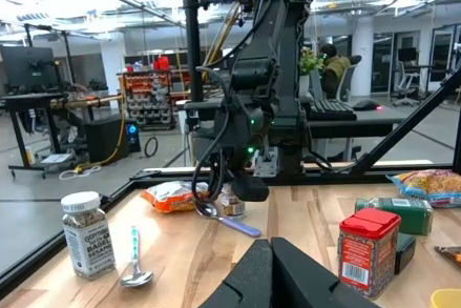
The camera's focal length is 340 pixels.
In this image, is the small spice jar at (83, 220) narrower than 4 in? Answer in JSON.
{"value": true}
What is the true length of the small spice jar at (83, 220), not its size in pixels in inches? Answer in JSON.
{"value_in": 4.5}
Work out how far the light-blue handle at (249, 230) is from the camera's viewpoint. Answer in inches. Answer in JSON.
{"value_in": 21.5}
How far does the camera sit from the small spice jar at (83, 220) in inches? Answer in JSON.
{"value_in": 16.7}
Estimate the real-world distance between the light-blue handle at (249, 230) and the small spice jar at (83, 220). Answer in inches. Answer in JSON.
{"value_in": 9.7}
